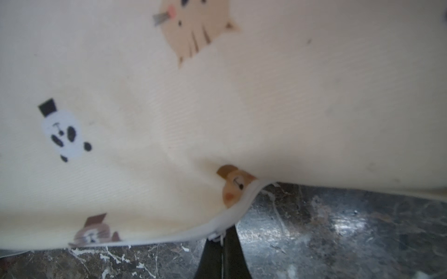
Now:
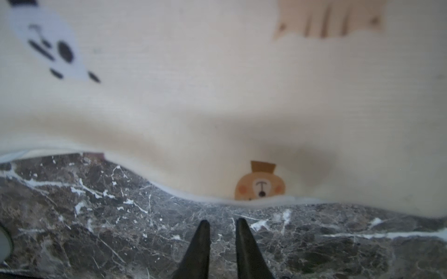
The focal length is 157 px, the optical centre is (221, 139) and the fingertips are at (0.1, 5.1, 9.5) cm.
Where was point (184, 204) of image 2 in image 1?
[185, 265]
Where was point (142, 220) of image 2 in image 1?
out of view
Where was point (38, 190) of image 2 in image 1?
[79, 258]
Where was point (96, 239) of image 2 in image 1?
out of view
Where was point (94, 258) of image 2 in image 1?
out of view
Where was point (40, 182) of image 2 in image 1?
[81, 250]
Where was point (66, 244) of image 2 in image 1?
out of view
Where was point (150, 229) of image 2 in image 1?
out of view
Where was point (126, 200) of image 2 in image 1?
[138, 264]
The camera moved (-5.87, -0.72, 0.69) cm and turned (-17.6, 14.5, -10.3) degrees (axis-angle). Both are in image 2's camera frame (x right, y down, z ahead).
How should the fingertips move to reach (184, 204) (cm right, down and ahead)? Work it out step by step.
Match in image 1: (185, 265)
Lens distortion: small
Corrected for the turn = (185, 265) rotated by (17.6, -14.5, 10.3) degrees = (133, 197)
Parallax in x = 133 - 184 = -51 px
Pixels from centre = 133 - 221 = -88 px
Depth = (focal length * move right - pixels from centre * move ahead) / parallax = (157 * (-5.87) - (-88) * 0.69) / (-51) = (-921.59 - (-60.72)) / (-51) = -860.87 / (-51) = 16.9 cm
Right of the camera: about -4.0 cm
Down from the camera: about 6.5 cm
From the fingertips = (right, down, depth) - fingertips = (-4.0, 6.5, 16.9) - (0.1, 5.1, 9.5) = (-4.1, 1.4, 7.4) cm
Between the fingers? no
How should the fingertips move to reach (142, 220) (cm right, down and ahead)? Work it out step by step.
Match in image 1: out of view, so can't triangulate
Depth by eye: about 18.5 cm
Right of the camera: about -9.4 cm
Down from the camera: about 9.0 cm
From the fingertips = (right, down, depth) - fingertips = (-9.4, 9.0, 18.5) - (0.1, 5.1, 9.5) = (-9.5, 3.9, 9.0) cm
Between the fingers? no
